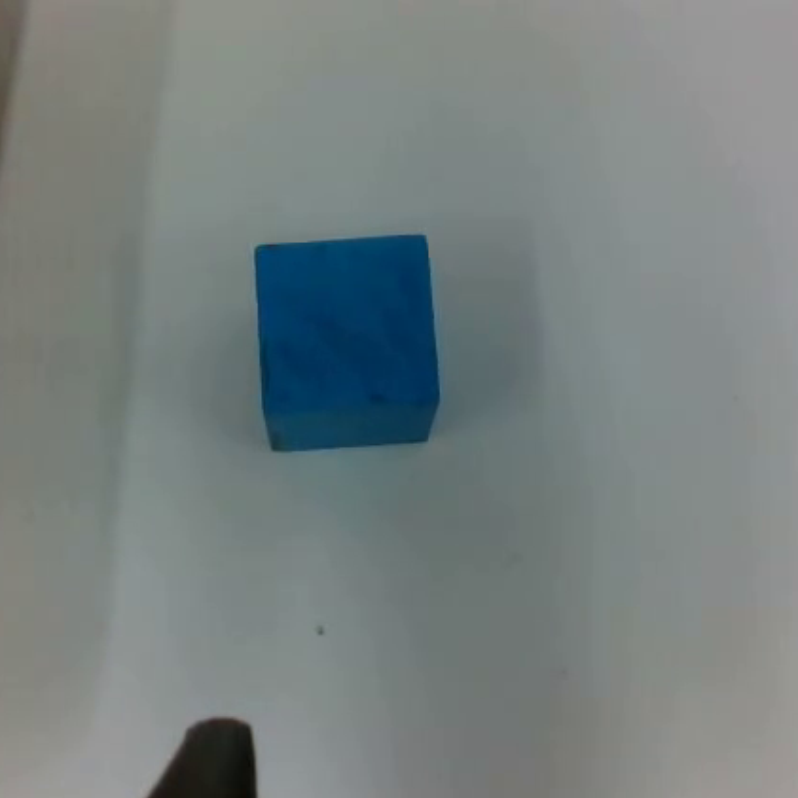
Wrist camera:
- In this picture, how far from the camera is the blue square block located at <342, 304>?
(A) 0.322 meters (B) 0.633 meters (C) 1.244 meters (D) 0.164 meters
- (A)
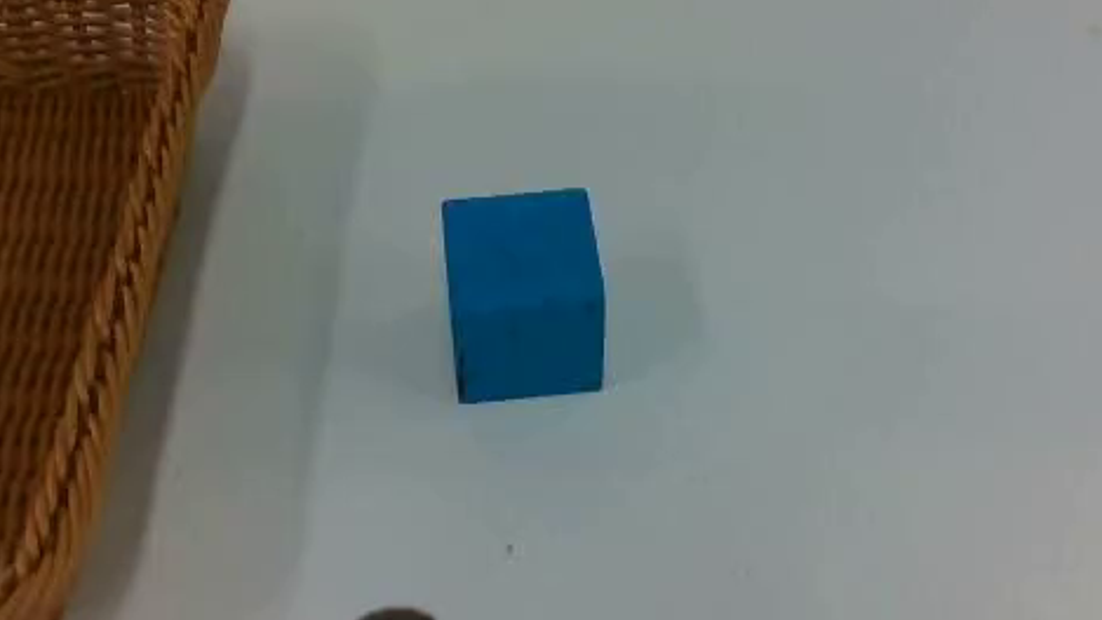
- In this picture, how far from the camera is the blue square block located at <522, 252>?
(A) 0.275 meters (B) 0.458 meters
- (B)
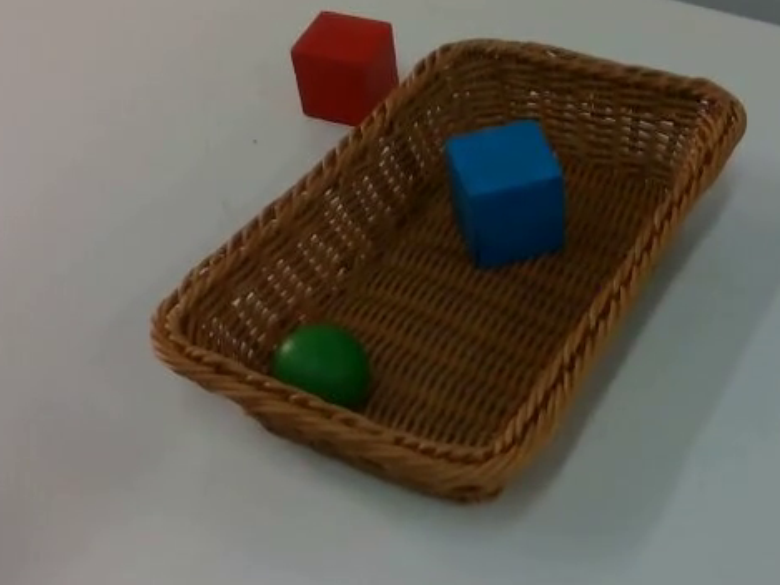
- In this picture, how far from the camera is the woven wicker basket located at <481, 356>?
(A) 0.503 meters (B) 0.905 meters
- (A)
